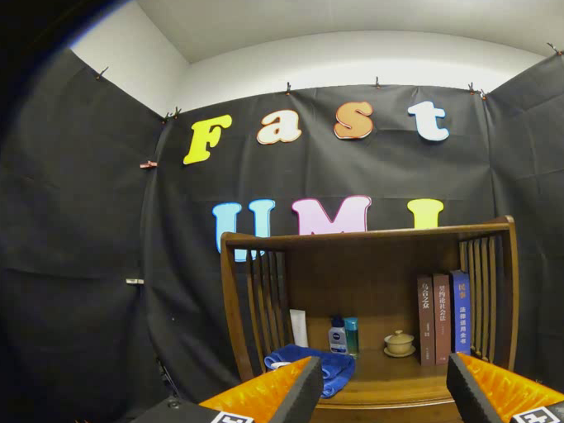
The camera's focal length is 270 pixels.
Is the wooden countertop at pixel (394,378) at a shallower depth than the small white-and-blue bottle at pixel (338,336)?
yes
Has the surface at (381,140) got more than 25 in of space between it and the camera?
yes
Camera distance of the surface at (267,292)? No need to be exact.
0.68 m
